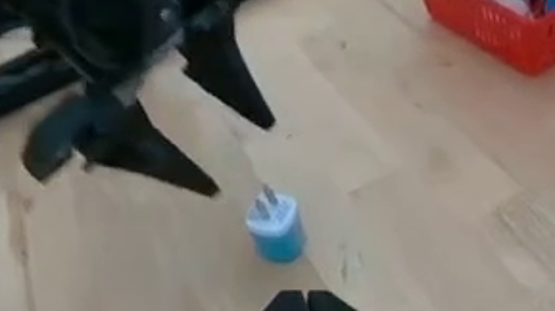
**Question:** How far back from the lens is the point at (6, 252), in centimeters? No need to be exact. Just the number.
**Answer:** 48

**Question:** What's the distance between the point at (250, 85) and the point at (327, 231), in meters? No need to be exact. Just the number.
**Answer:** 0.11

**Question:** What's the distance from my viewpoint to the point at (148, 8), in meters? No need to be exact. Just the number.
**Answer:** 0.33

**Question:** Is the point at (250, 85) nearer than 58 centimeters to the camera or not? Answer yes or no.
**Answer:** Yes

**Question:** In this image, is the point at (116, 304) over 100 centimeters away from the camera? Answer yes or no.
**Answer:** No

